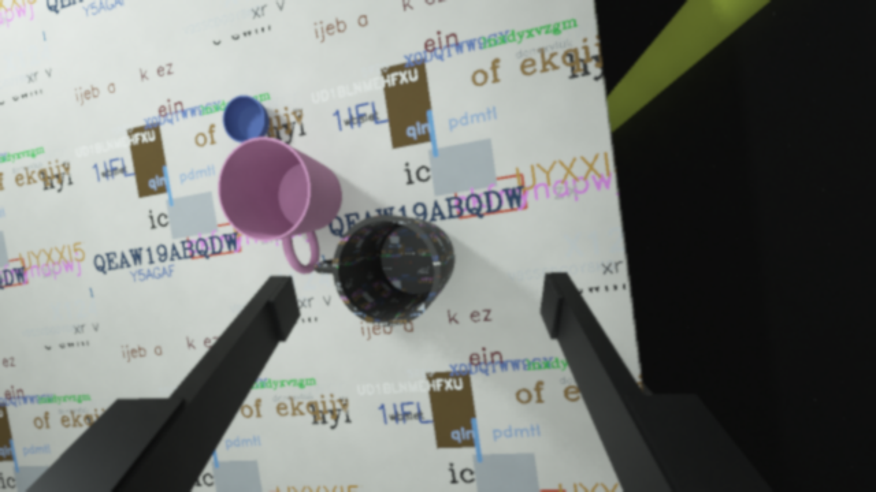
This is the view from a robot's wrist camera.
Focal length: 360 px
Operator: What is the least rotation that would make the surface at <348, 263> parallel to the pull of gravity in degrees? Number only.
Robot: 0
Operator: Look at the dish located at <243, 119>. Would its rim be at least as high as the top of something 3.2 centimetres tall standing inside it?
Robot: no
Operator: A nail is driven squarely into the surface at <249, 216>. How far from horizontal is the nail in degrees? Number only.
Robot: 5
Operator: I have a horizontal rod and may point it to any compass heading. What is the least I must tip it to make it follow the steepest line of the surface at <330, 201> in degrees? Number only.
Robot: 84
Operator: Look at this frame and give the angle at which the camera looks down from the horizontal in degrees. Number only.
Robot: 79
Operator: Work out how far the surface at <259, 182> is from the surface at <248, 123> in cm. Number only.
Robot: 8.7
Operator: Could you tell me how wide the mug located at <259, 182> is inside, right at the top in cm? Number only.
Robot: 9.4
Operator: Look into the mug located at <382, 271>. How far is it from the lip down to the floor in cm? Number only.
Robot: 10.4
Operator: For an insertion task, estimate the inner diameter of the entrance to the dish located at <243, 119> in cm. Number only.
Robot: 5.0
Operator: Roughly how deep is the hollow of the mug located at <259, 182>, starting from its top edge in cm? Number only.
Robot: 8.2
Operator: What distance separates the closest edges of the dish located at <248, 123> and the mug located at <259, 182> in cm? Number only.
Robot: 4.1
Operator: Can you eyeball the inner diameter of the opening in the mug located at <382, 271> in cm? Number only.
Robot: 8.3
